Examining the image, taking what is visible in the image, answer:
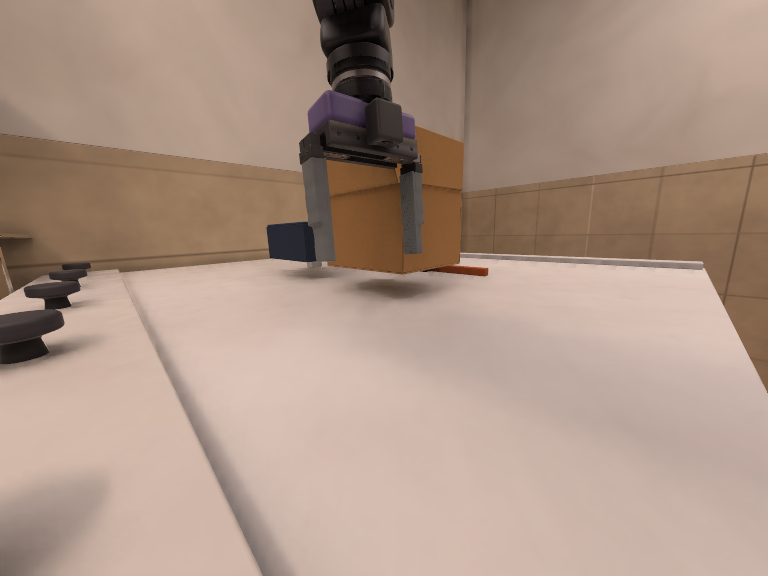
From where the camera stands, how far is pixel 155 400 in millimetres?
167

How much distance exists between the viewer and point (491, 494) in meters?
0.118

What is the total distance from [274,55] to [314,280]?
1.136m

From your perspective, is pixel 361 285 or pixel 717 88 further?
pixel 717 88

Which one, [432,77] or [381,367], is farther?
[432,77]

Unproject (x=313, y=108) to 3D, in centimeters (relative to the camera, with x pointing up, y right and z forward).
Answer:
(17.4, -6.8, 27.4)

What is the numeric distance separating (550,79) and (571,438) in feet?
7.674

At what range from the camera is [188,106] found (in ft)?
3.308

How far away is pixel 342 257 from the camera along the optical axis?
0.518 meters

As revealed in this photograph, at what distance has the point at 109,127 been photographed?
87.9cm

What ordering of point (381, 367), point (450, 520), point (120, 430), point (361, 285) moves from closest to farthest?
point (450, 520), point (120, 430), point (381, 367), point (361, 285)

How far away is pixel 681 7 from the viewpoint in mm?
1359

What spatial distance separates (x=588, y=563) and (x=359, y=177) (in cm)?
44.2

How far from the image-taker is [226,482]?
0.128 m

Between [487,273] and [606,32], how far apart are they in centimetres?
192.9

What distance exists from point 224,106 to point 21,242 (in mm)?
756

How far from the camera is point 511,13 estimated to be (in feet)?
6.123

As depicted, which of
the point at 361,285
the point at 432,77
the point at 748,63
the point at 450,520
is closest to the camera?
the point at 450,520

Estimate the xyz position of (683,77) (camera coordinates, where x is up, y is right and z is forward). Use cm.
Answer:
(103.6, 147.4, 139.0)

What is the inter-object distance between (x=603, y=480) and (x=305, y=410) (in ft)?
0.508

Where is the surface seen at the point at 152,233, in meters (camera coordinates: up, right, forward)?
(0.189, -0.805, 0.981)

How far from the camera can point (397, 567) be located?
0.093 meters

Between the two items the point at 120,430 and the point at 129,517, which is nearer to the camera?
the point at 129,517
